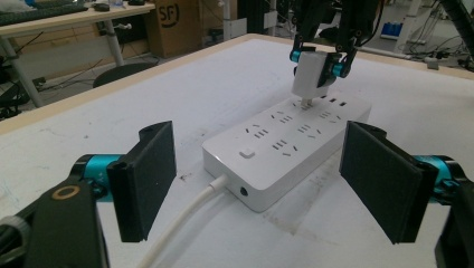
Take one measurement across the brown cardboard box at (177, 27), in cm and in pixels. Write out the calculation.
Physical size ≈ 59.0 cm
Edge pixels: (147, 30), (200, 25)
Apparent size = √((200 − 147)² + (30 − 25)²) = 53 px
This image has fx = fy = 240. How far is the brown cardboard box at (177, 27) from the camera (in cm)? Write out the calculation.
Distance = focal length × physical size / apparent size = 240 × 59.0 / 53 = 267.2 cm
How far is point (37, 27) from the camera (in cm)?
105.6
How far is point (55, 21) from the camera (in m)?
1.102
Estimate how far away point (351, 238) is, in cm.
19.4
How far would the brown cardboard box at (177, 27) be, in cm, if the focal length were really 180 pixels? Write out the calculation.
Distance = focal length × physical size / apparent size = 180 × 59.0 / 53 = 200.4 cm
